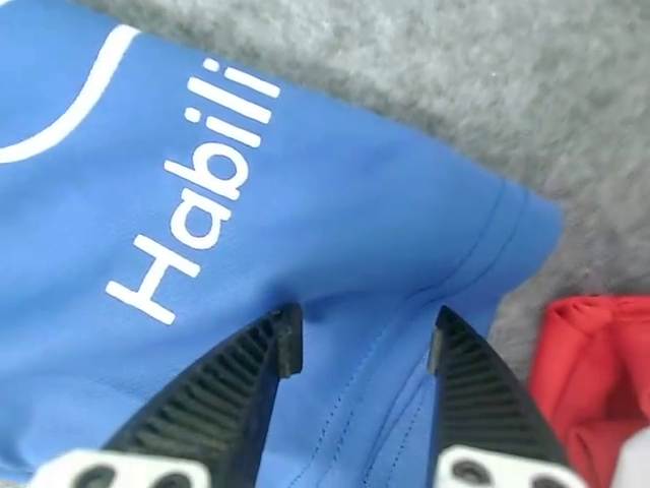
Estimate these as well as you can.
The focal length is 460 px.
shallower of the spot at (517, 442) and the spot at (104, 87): The spot at (517, 442)
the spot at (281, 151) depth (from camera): 0.112 metres
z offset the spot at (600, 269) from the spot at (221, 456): 0.060 metres
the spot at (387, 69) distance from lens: 0.118 metres
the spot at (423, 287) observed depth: 0.128 metres
